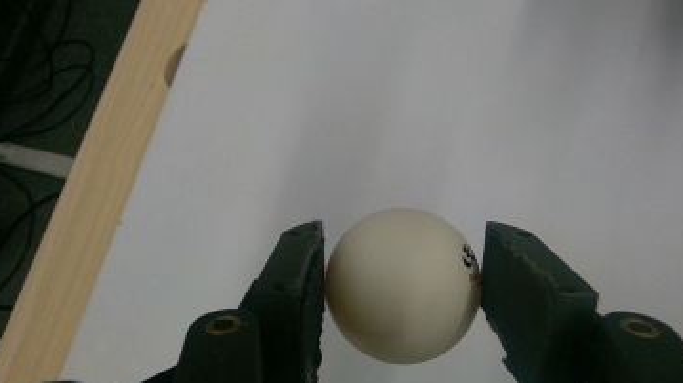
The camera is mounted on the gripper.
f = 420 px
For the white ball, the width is 0.03 meters.
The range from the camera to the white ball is 0.08 meters.
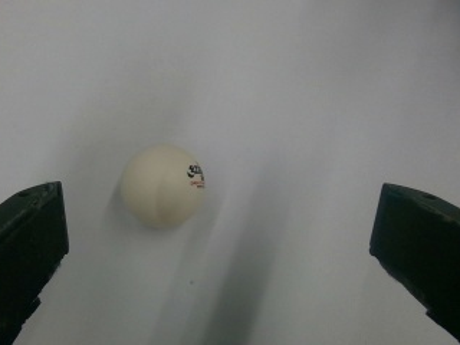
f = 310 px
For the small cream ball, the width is 0.04 meters.
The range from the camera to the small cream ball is 0.14 meters.
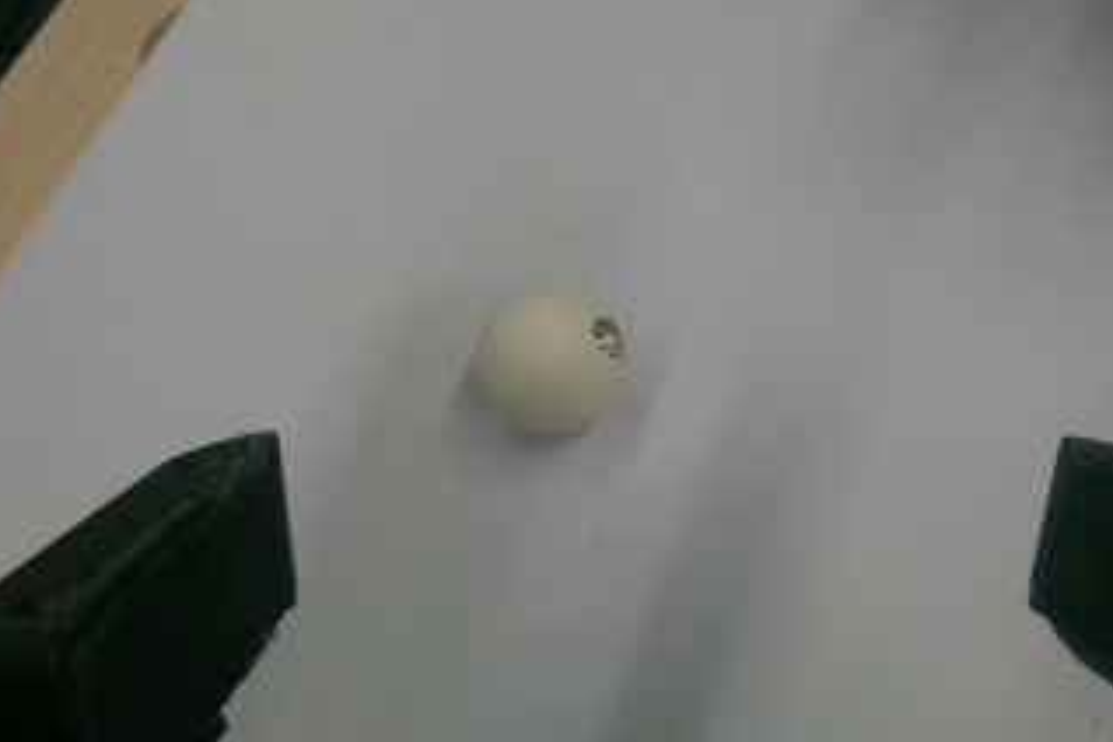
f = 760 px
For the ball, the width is 0.04 meters.
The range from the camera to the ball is 0.19 meters.
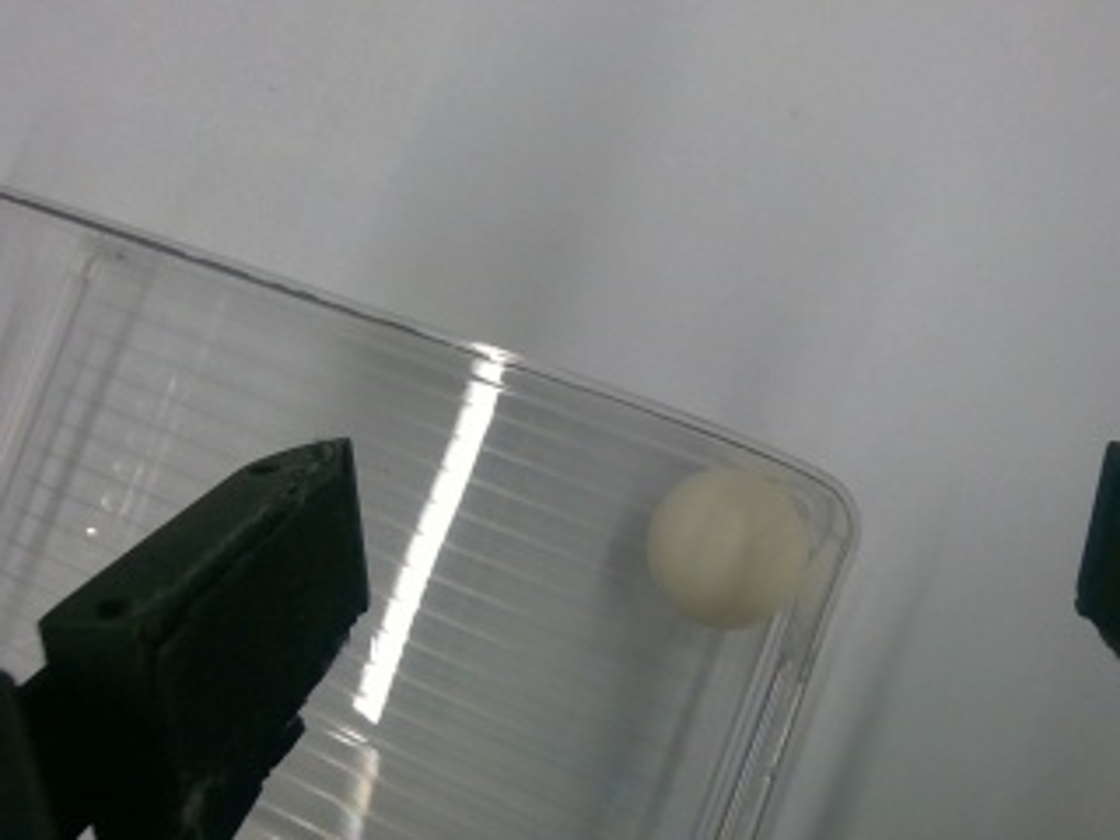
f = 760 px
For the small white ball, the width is 0.05 meters.
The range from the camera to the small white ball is 0.22 meters.
